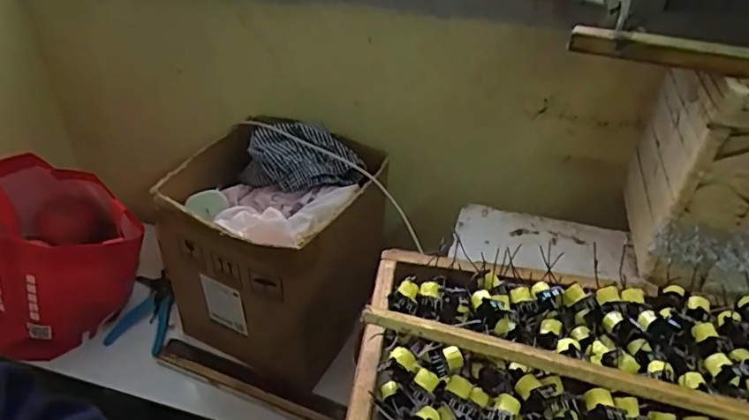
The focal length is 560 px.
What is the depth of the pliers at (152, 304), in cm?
83.1
